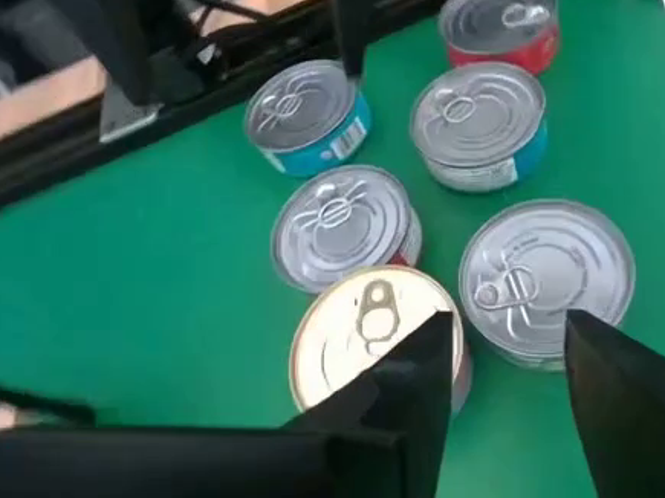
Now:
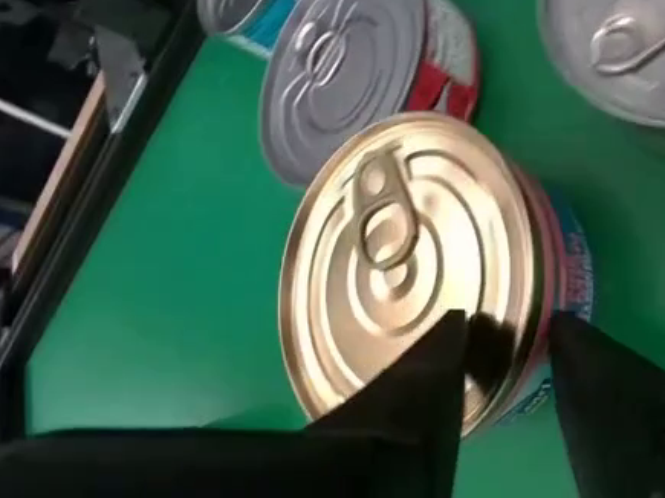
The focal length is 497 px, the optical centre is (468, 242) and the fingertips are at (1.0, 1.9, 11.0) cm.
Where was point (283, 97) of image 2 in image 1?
[296, 217]
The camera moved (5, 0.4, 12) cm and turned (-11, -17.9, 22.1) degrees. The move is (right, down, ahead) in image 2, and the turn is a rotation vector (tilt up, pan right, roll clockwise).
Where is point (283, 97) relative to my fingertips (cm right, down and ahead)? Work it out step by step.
In image 1: (296, 217)
Lens distortion: small
Corrected for the turn = (296, 217) rotated by (11, 17.9, -22.1) degrees = (438, 161)
Parallax in x = 438 − 283 = 155 px
Pixels from centre = 438 − 468 = -30 px
Depth = (focal length × move right − pixels from centre × move ahead) / parallax = (497 × 5 − (-30) × 12) / 155 = (2485 − (-360)) / 155 = 2845 / 155 = 18.4 cm
Right of the camera = (x − centre x) × depth / focal length = (283 − 468) × 18.4 / 497 = -6.8 cm
Down from the camera = (y − centre y) × depth / focal length = (97 − 242) × 18.4 / 497 = -5.4 cm
From the fingertips = (right, down, depth) − fingertips = (-6.8, -5.4, 18.4) − (1.0, 1.9, 11.0) = (-7.8, -7.3, 7.4) cm
Is that point where the fingertips would close? no
